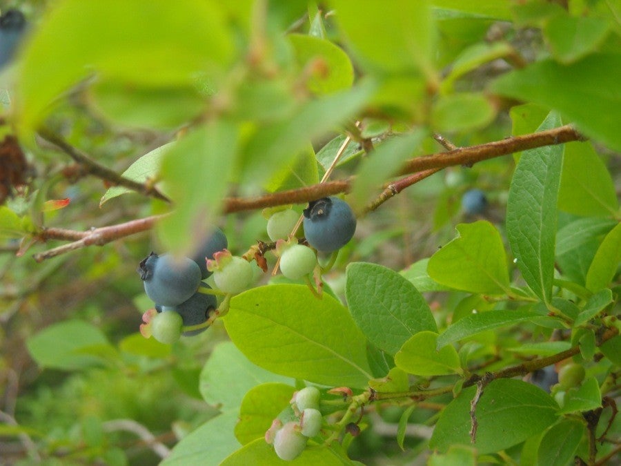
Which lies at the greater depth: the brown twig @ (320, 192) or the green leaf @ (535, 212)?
The green leaf.
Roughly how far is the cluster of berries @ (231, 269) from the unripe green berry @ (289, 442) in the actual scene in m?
0.037m.
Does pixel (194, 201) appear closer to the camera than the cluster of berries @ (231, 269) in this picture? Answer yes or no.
Yes.
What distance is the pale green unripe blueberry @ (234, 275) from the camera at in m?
0.190m.
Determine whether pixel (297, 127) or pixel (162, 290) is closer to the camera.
Pixel (297, 127).
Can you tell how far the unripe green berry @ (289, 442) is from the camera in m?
0.195m.
